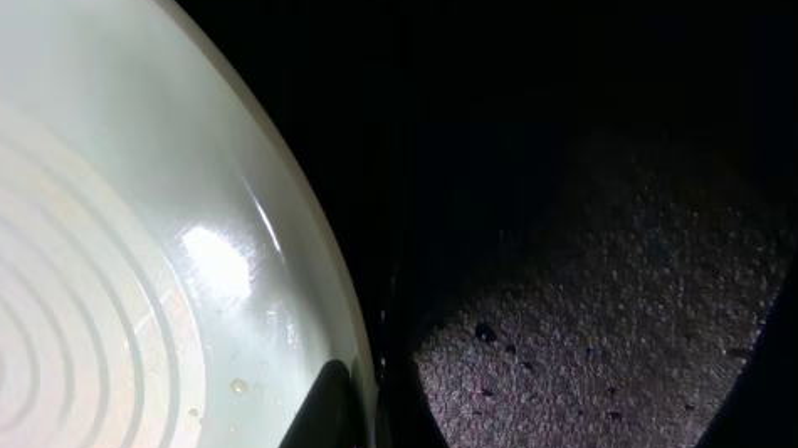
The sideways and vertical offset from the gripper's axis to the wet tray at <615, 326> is forty-three millimetres to the right and sixteen millimetres up.
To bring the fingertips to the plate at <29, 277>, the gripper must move sixty millimetres to the left, eighteen millimetres up and twelve millimetres forward.
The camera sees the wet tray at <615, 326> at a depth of ninety millimetres.
